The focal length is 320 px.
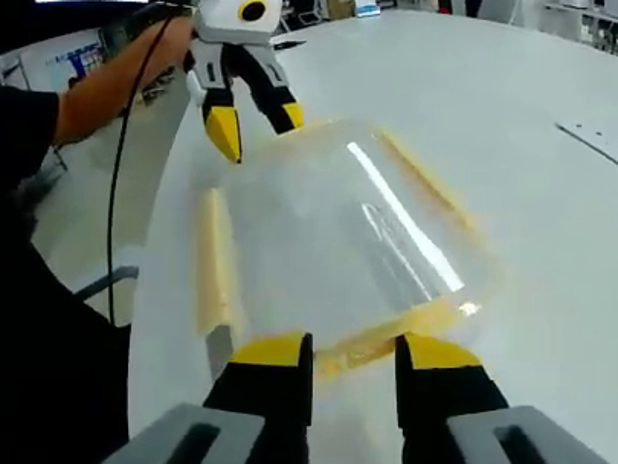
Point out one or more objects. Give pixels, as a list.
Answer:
- latch (383, 336)

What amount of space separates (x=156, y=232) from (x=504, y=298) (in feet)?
1.30

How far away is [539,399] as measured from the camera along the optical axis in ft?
0.47

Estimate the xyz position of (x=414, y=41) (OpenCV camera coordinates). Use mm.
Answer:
(312, -584, 826)

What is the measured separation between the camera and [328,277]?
27.0 centimetres

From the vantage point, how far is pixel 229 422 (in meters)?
0.06

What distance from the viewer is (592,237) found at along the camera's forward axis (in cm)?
20.7

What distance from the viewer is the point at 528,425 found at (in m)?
0.05

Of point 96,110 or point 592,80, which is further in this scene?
point 592,80

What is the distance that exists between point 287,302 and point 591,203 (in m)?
0.31

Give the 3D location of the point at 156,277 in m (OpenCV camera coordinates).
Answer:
(-0.171, 0.053, 0.330)

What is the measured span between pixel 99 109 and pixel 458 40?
37.31 inches

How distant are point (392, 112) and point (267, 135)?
0.684ft

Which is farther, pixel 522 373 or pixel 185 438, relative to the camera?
pixel 522 373

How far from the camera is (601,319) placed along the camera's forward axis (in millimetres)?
158

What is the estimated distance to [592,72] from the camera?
17.66 inches

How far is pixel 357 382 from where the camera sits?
0.20 metres

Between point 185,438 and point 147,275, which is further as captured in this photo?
point 147,275
